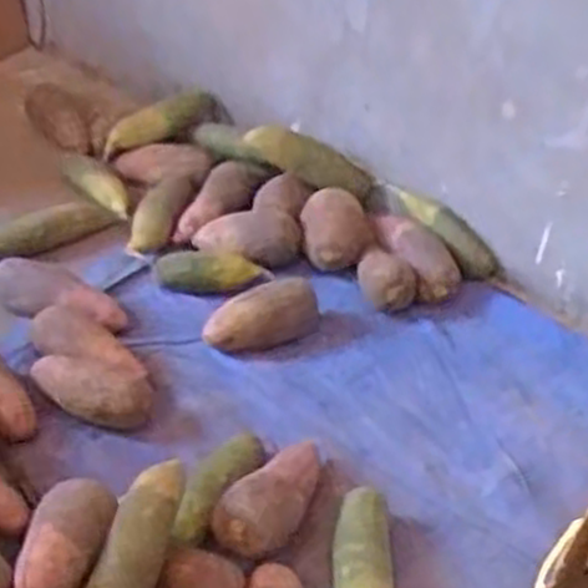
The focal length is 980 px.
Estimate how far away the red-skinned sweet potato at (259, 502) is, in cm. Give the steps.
Opposite edges: (219, 548), (318, 449)
True size ≈ 15.4 cm
Size in pixels = √((318 − 219)² + (548 − 449)²) = 140 px
Depth = focal length × true size ÷ size in pixels = 980 × 15.4 ÷ 140 = 107.8 cm
